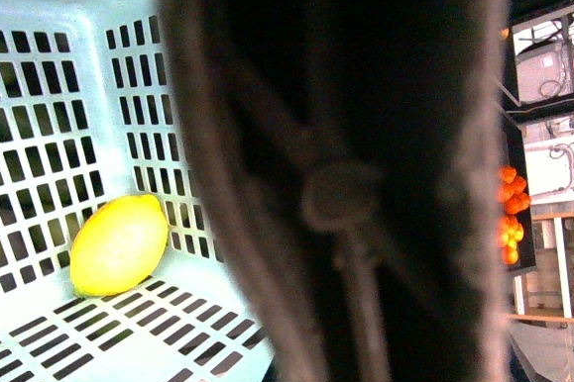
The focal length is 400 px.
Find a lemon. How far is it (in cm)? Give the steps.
Location: (118, 244)
Edge pixels: (71, 248), (168, 242)
Span in pixels = √((168 − 71)² + (248 − 242)²) = 97 px
Real span ≈ 7.3 cm
Distance from the camera = focal length × real span ÷ span in pixels = 400 × 7.3 ÷ 97 = 30.1 cm
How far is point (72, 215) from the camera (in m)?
0.32
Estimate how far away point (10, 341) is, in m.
0.28
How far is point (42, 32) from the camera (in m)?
0.28
